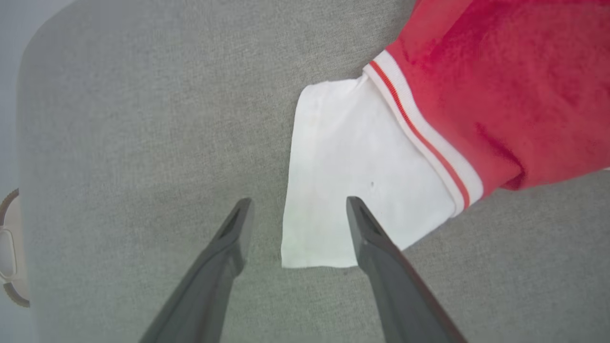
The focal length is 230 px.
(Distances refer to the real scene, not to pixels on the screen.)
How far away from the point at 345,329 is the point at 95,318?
0.200 meters

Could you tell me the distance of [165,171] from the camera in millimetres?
179

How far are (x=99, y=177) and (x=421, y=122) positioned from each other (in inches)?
9.94

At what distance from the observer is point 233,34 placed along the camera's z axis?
19.0 centimetres

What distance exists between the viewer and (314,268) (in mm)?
161

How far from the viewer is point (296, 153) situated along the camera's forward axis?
16.9 centimetres

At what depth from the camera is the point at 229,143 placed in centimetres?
17.6

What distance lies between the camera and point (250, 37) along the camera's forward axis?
0.188 meters

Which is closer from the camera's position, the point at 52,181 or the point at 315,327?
the point at 315,327

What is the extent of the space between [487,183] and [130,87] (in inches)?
11.02

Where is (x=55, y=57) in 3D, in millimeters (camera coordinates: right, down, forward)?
(-252, -109, 220)

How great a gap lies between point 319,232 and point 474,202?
0.333 ft

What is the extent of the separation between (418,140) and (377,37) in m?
0.085

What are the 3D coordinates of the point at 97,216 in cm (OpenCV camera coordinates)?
(-16.9, 4.3, 18.4)

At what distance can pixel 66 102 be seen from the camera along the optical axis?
8.13 inches

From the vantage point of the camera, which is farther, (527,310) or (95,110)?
(95,110)

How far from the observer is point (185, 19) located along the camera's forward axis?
0.657 ft

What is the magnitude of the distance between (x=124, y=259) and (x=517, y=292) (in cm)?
28.7

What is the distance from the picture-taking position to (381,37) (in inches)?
6.79

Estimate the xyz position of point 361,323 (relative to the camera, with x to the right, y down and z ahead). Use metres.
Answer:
(0.040, 0.109, 0.157)

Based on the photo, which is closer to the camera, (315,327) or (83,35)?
(315,327)
